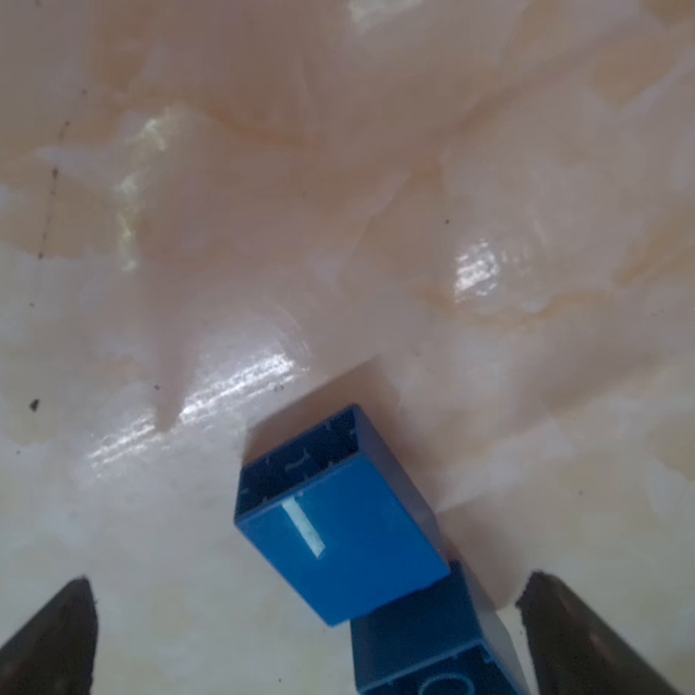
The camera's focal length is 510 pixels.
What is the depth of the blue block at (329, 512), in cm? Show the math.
Physical span ≈ 4.1 cm
Endpoints: (284, 444), (389, 601)
Span in the image = √((389 − 284)² + (601 − 444)²) = 189 px
Distance from the camera = focal length × physical span ÷ span in the image = 510 × 4.1 ÷ 189 = 11.1 cm
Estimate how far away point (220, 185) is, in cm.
9.2
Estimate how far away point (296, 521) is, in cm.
10.6
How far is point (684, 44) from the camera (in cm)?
8.4
